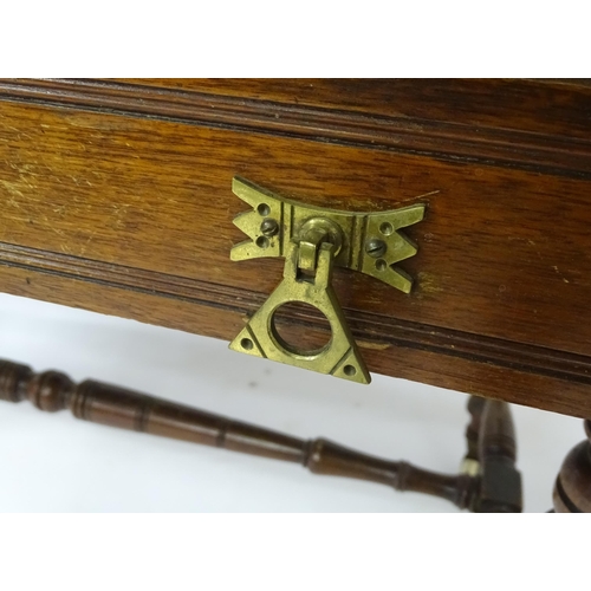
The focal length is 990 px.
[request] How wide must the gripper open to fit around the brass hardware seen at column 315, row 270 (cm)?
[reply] That'd be about 6.8 cm.
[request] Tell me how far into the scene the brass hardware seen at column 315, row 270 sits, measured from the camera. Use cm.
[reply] Maybe 36.7 cm.
